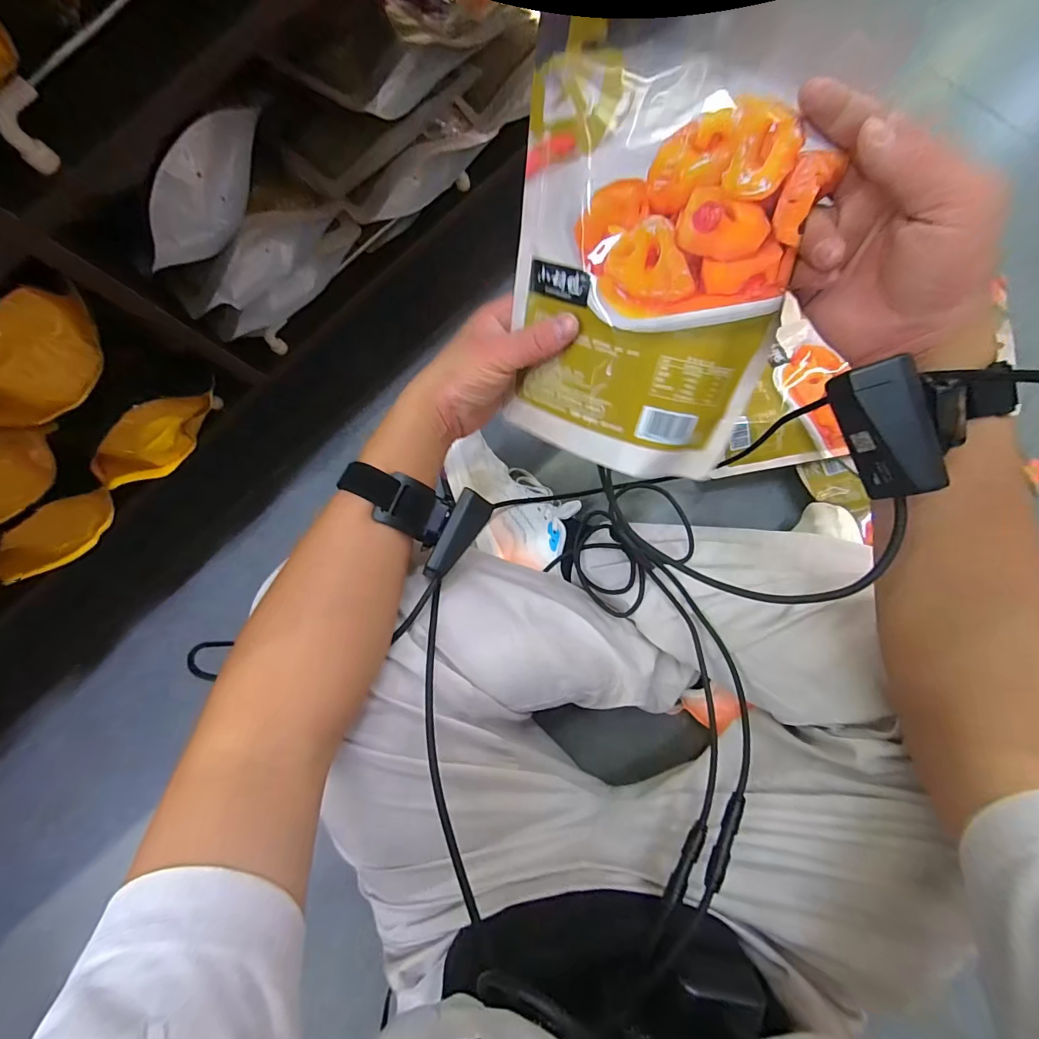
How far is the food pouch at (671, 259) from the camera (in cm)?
26.8
